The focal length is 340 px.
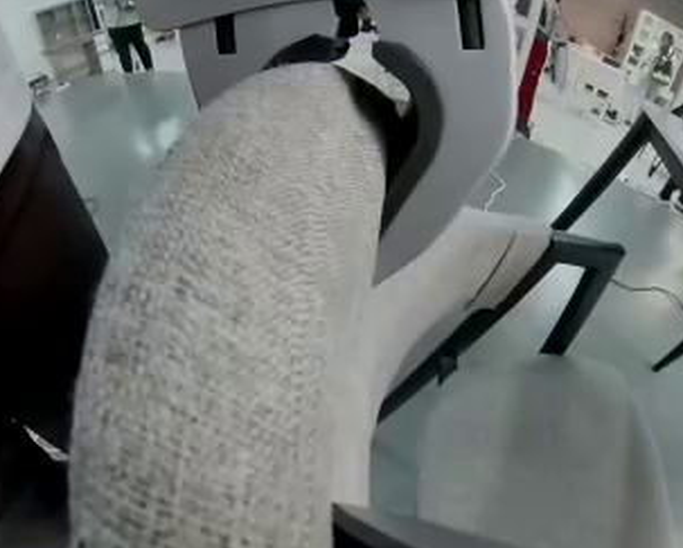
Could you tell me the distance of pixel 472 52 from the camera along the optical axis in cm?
10.9

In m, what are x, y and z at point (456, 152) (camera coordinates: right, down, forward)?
(0.043, -0.046, 0.127)

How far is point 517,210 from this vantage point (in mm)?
1676

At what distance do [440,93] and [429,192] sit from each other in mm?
36

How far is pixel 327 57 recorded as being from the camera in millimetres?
120

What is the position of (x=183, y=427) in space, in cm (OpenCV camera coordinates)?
(-3.2, 3.1, 6.0)

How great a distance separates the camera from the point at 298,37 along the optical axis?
0.377 ft

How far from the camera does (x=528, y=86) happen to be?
238.8 centimetres

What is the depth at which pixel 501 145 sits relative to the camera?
12.4 centimetres

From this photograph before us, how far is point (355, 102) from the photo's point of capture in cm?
12.6

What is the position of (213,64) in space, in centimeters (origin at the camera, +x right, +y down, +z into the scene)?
(-4.5, -8.2, 11.8)

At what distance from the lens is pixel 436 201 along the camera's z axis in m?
0.134

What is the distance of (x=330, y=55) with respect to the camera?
0.120m
